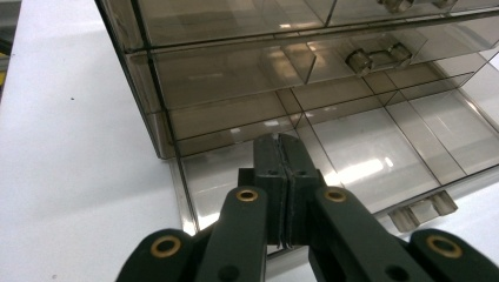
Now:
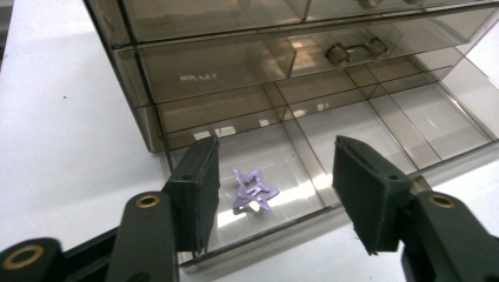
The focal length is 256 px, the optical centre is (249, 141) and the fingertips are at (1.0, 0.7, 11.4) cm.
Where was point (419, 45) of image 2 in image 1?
[442, 51]
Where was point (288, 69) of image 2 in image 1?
[306, 76]
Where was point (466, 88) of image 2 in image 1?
[488, 95]
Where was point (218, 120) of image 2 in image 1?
[230, 127]
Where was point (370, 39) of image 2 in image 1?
[392, 45]
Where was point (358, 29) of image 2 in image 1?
[381, 35]
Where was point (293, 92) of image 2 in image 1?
[308, 98]
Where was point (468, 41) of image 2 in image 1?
[493, 47]
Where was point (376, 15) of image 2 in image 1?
[399, 20]
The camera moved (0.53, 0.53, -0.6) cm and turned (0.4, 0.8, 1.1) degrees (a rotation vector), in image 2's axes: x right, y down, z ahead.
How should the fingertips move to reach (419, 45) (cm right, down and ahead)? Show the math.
In image 1: (442, 51)
Lens distortion: small
Without the rotation = (442, 51) rotated by (-0.4, -0.8, -1.1) degrees = (434, 50)
Disparity in x = 434 − 419 = 15 px
Pixels from centre = 434 − 249 = 185 px
Depth = (focal length × move right − pixels from centre × move ahead) / disparity = (256 × 0.53 − 185 × (-0.6)) / 15 = (135.68 − (-111)) / 15 = 246.68 / 15 = 16.4 cm
Right of the camera ≈ 11.0 cm
Down from the camera ≈ -6.3 cm
Offset = (right, down, depth) − fingertips = (11.0, -6.3, 16.4) − (1.0, 0.7, 11.4) = (10.0, -7.0, 5.0) cm
If I closed now, would that point be between the fingertips? no
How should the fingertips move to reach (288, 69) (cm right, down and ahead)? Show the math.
In image 1: (306, 76)
Lens distortion: small
Without the rotation = (306, 76) rotated by (-0.4, -0.8, -1.1) degrees = (301, 77)
Disparity in x = 301 − 288 = 13 px
Pixels from centre = 301 − 249 = 52 px
Depth = (focal length × move right − pixels from centre × move ahead) / disparity = (256 × 0.53 − 52 × (-0.6)) / 13 = (135.68 − (-31.2)) / 13 = 166.88 / 13 = 12.8 cm
Right of the camera = (x − centre x) × depth / focal length = (288 − 249) × 12.8 / 256 = 2.0 cm
Down from the camera = (y − centre y) × depth / focal length = (69 − 141) × 12.8 / 256 = -3.6 cm
Offset = (right, down, depth) − fingertips = (2.0, -3.6, 12.8) − (1.0, 0.7, 11.4) = (1.0, -4.3, 1.4) cm
If I closed now, would that point be between the fingertips? no
